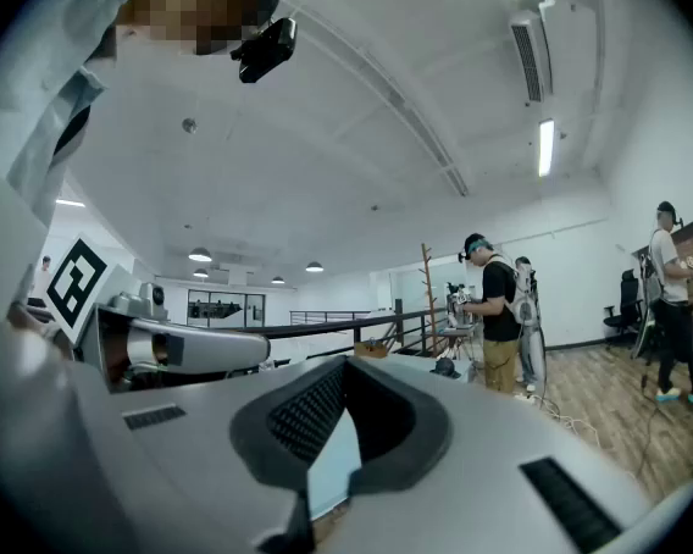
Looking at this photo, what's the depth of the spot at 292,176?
From the lens, the spot at 292,176 is about 3210 mm away.
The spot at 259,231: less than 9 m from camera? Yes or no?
Yes.
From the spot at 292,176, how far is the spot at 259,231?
Measured point to point, the spot at 292,176 and the spot at 259,231 are 2334 mm apart.
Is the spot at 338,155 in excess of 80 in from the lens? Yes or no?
Yes.
